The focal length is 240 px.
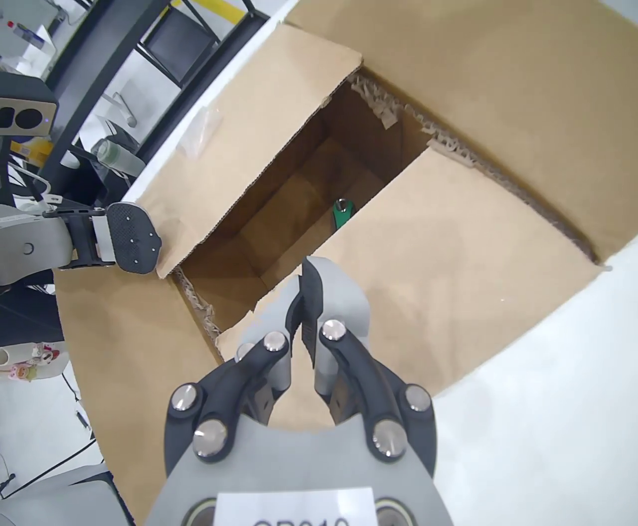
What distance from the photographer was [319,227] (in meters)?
0.34

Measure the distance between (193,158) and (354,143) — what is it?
0.19 meters

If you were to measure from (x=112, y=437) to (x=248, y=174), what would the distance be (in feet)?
0.76

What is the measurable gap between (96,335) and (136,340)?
3.9cm

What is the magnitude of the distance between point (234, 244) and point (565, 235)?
359 mm

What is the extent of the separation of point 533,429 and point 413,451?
0.993ft

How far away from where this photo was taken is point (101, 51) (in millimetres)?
455

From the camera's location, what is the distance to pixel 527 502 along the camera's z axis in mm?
224

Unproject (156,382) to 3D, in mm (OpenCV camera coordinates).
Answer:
(-127, 97, 194)

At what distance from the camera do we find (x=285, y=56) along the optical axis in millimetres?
195

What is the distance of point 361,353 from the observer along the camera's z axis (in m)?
0.07

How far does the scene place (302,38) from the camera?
0.19m

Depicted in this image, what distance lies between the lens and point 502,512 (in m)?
0.23

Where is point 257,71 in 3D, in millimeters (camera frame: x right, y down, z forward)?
(-48, -169, 204)

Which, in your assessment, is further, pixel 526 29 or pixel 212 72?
pixel 212 72

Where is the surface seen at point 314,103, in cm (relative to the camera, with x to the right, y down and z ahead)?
(0.1, -11.9, 17.5)

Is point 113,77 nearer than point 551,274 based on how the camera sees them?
No

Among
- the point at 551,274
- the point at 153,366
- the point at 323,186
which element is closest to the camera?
the point at 551,274

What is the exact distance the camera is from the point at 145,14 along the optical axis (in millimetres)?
421

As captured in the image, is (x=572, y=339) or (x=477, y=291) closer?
(x=477, y=291)

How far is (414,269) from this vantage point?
15.2 centimetres

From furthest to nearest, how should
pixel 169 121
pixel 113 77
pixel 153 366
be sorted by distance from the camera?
1. pixel 169 121
2. pixel 113 77
3. pixel 153 366

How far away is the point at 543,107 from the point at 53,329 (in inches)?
38.53
